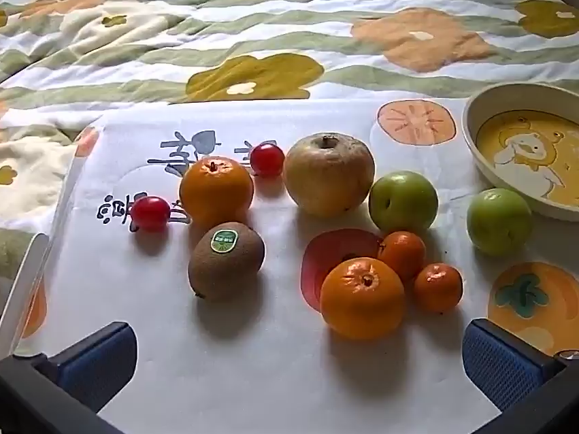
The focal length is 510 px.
Hey, how wide's the kiwi at <226, 259>?
=> Approx. 0.062 m
distance camera the kiwi at <226, 259>
=> Approx. 0.353 m
